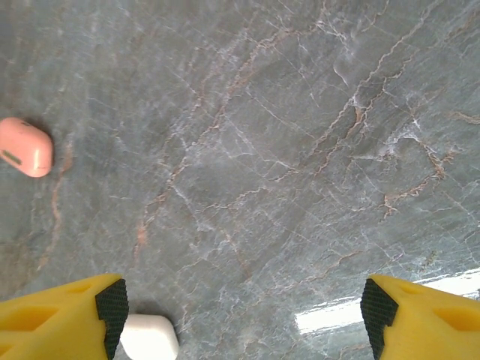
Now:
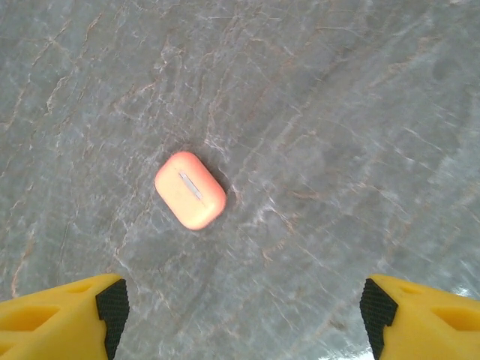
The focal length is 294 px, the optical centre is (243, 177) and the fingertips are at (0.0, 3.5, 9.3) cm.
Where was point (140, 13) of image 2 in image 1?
out of view
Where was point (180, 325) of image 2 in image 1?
[249, 273]
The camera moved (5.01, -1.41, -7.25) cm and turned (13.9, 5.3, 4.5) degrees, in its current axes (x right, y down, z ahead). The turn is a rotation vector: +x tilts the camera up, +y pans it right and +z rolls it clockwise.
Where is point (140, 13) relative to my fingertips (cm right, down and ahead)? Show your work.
Same point in image 1: out of view, so can't triangulate
Estimated depth ≈ 25.6 cm
Right of the camera = (x − centre x) × depth / focal length = (140 − 243) × 25.6 / 294 = -9.0 cm
Down from the camera = (y − centre y) × depth / focal length = (13 − 177) × 25.6 / 294 = -14.3 cm
Offset = (right, down, depth) − fingertips = (-9.0, -14.3, 25.6) − (0.0, 3.5, 9.3) = (-9.0, -17.8, 16.3) cm
Between the fingers? no
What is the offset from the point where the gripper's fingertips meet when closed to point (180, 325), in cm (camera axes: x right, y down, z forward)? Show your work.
Same point in image 1: (249, 273)
Lens distortion: small
Corrected for the turn = (249, 273) rotated by (-13.9, -5.3, -4.5) degrees = (232, 361)
Parallax in x = 232 − 180 = 52 px
Pixels from centre = 232 − 243 = -11 px
Depth = (focal length × move right − pixels from centre × move ahead) / parallax = (294 × 5.01 − (-11) × (-7.25)) / 52 = (1472.94 − 79.75) / 52 = 1393.19 / 52 = 26.8 cm
Right of the camera ≈ -5.7 cm
Down from the camera ≈ 13.7 cm
Offset = (right, down, depth) − fingertips = (-5.7, 13.7, 26.8) − (0.0, 3.5, 9.3) = (-5.7, 10.2, 17.5) cm
Between the fingers? no
